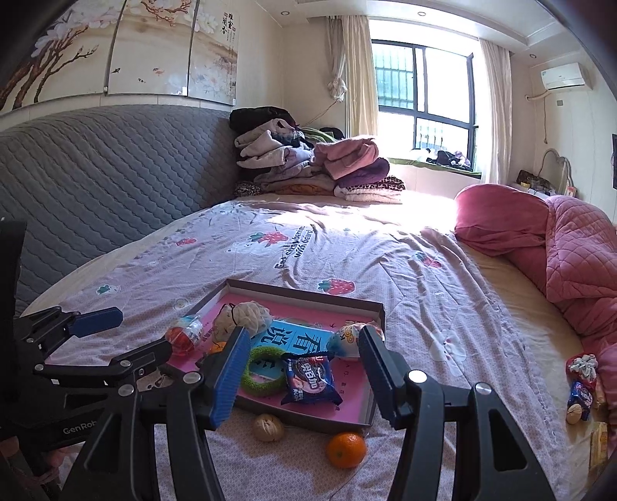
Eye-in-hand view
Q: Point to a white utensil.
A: I don't see any white utensil in this image.
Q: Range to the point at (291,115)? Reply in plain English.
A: About 2.38 metres.
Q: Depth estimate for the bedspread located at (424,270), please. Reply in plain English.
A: Estimated at 0.51 metres.
